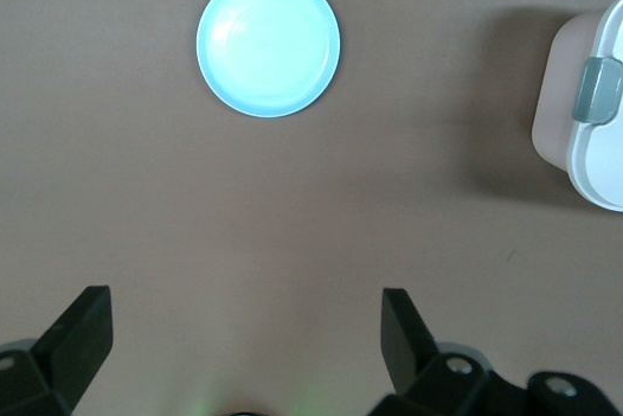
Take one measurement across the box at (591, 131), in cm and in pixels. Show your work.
True span ≈ 20.5 cm
Edge pixels: (591, 13), (591, 200)
Span in the image = 200 - 13 = 187 px
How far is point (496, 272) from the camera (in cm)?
65.1
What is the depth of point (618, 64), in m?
0.443
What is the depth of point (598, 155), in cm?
46.1
